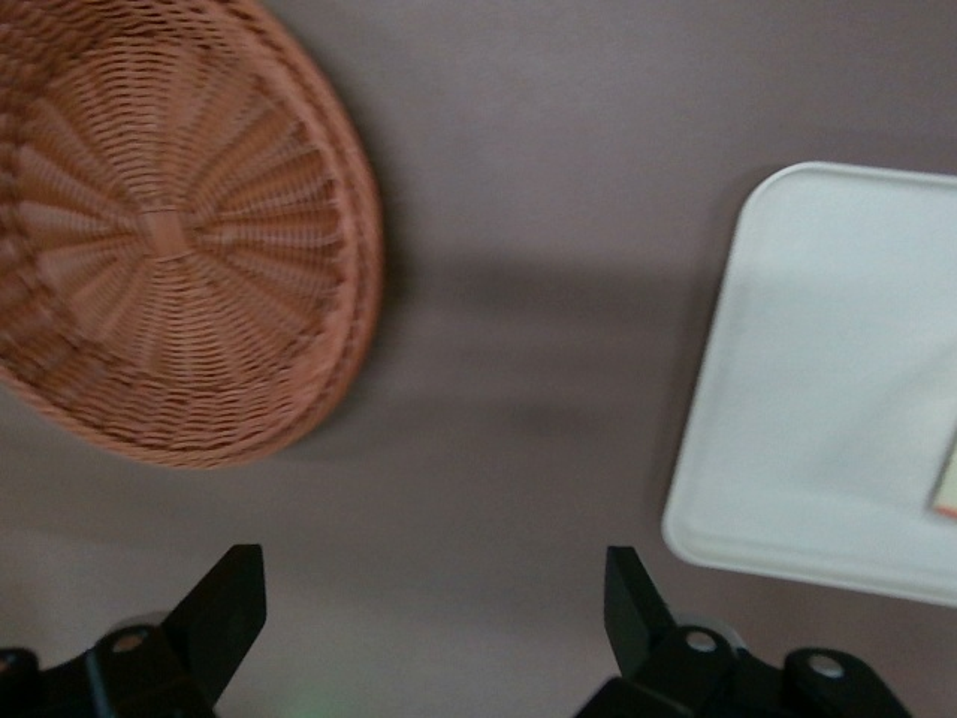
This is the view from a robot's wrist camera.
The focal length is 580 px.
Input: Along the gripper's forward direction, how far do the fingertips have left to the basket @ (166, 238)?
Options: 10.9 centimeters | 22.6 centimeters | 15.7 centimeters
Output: 22.6 centimeters
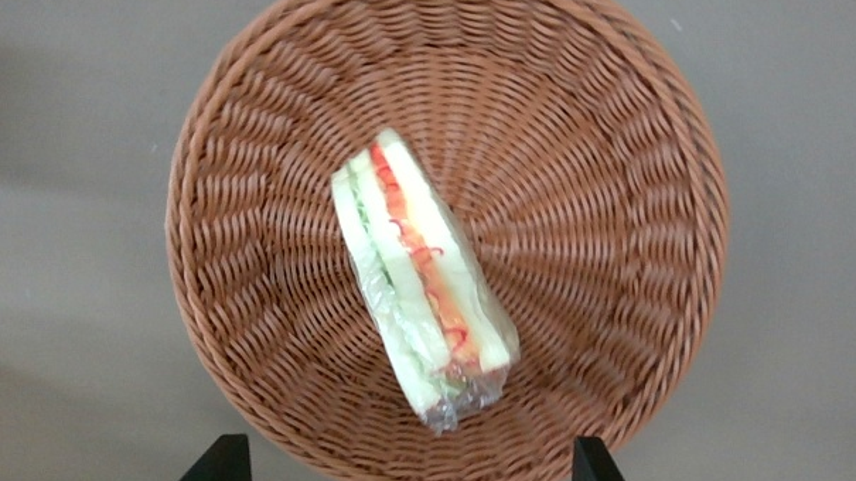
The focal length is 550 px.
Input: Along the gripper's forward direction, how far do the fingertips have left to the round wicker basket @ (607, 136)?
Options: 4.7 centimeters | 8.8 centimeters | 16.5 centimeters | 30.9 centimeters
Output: 16.5 centimeters
